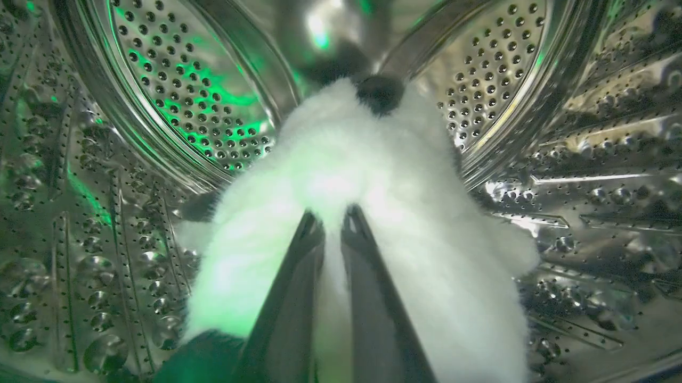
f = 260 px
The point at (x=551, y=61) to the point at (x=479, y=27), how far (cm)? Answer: 8.4
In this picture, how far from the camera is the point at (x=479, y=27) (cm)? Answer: 27.7
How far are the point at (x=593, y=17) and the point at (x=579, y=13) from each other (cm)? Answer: 1.4
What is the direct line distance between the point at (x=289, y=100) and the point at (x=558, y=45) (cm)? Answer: 29.6
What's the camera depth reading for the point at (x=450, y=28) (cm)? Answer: 28.5
